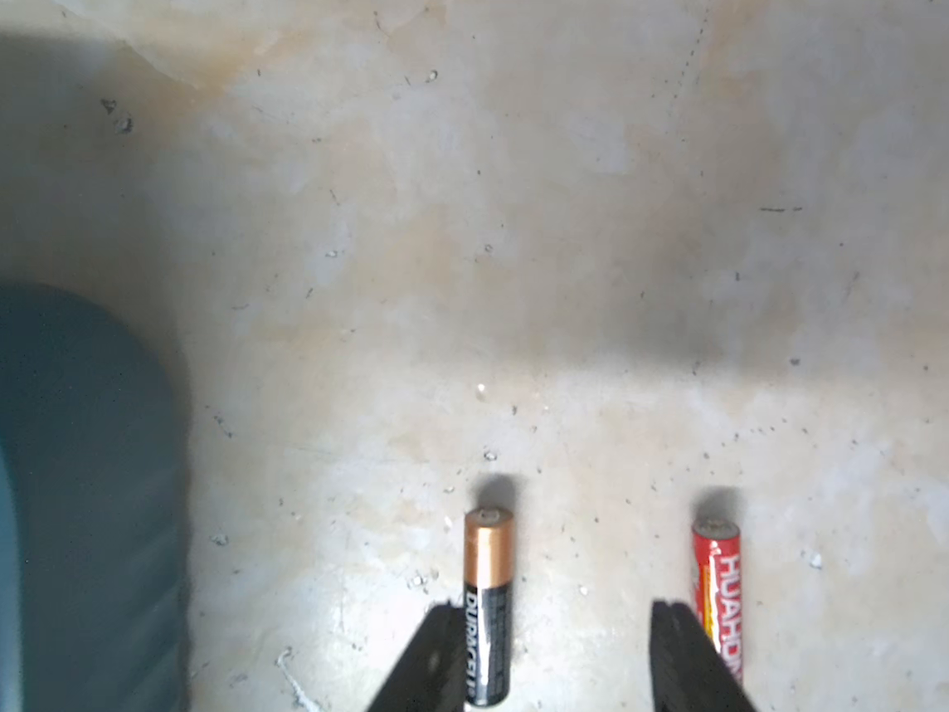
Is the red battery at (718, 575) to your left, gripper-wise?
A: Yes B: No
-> B
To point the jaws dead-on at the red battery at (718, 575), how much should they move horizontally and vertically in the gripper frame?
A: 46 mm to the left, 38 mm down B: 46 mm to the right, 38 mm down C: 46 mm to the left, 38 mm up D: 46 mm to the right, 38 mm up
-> B
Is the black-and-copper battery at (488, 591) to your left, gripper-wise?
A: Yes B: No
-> A
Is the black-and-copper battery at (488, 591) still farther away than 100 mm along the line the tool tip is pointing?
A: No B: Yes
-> A
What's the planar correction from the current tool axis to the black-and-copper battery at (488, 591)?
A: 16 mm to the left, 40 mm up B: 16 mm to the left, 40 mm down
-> B
